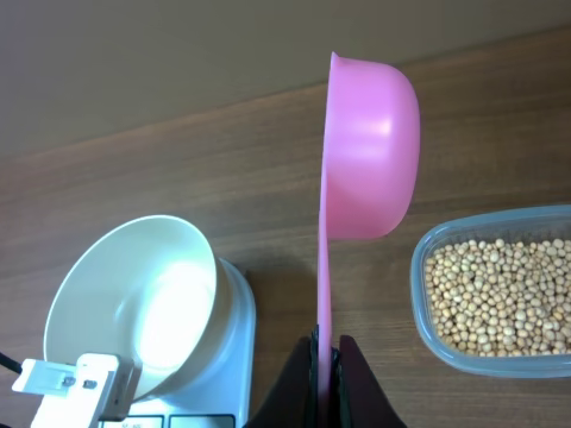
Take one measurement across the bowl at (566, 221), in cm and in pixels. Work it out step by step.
Physical size: about 12.2 cm
Edges: (532, 208), (547, 377)
Apparent size = sqrt((547 - 532)^2 + (377 - 208)^2) = 170 px
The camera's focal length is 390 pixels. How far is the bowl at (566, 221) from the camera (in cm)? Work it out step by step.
Distance = focal length * physical size / apparent size = 390 * 12.2 / 170 = 28.0 cm
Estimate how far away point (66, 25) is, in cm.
47.2
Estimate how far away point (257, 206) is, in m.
0.472
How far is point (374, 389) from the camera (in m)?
0.067
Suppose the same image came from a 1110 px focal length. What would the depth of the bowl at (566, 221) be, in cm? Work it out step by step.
Distance = focal length * physical size / apparent size = 1110 * 12.2 / 170 = 79.7 cm
